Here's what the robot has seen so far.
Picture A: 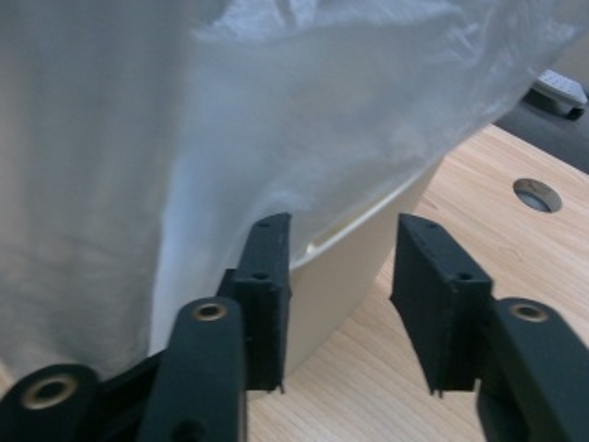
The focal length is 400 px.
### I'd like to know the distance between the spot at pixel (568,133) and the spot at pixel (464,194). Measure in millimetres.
1596

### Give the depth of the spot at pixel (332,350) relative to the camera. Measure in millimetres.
260

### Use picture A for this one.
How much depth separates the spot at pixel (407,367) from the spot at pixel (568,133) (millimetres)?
1348

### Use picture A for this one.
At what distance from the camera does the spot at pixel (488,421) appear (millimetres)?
67

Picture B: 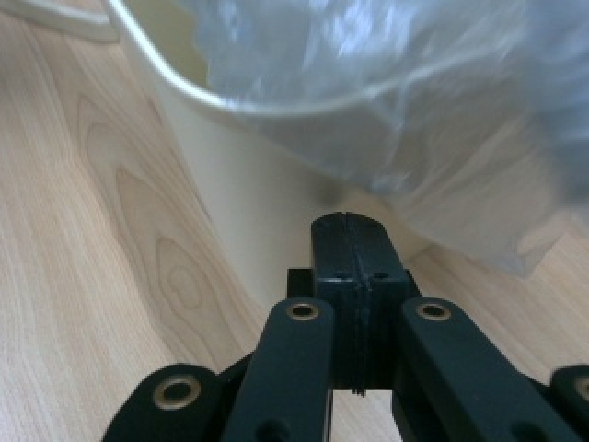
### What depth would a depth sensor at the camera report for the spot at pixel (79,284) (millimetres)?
204

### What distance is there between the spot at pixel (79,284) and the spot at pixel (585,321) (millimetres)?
254

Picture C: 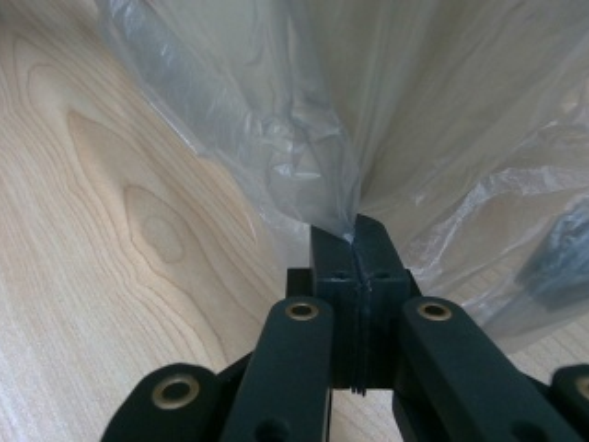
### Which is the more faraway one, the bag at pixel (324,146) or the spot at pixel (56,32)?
spot at pixel (56,32)

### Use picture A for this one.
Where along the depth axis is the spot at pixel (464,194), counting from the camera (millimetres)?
382

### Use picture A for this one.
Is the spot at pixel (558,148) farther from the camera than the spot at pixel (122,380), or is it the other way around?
spot at pixel (558,148)

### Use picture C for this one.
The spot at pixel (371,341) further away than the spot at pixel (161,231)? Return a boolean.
False

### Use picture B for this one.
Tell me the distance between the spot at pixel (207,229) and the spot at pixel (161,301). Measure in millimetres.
44

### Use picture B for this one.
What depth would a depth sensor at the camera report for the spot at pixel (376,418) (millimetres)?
172

